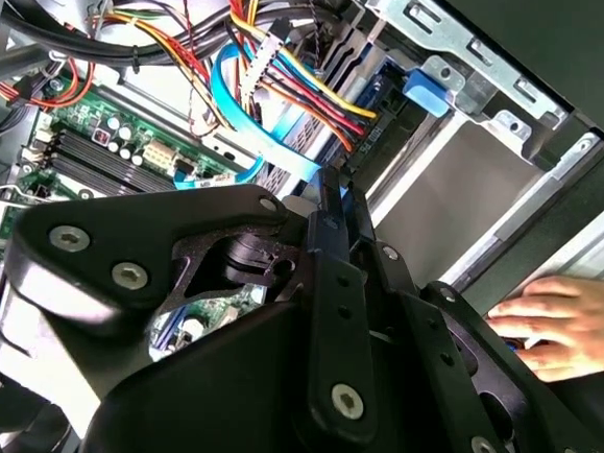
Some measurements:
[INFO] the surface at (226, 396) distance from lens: 0.06 meters
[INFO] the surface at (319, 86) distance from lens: 0.14 meters
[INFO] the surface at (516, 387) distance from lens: 0.09 meters
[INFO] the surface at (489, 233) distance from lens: 0.17 meters
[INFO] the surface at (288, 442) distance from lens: 0.06 meters
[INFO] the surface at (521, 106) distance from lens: 0.15 meters
